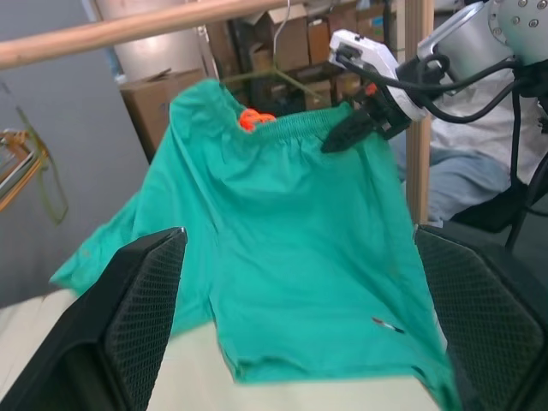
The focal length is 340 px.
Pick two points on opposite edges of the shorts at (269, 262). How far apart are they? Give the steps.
True span ~ 28.8 cm
Endpoints: (248, 382), (296, 114)
Span in pixels = sqrt((296 - 248)**2 + (382 - 114)**2) = 272 px
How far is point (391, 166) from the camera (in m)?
0.36
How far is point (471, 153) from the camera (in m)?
1.06
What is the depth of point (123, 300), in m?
0.06
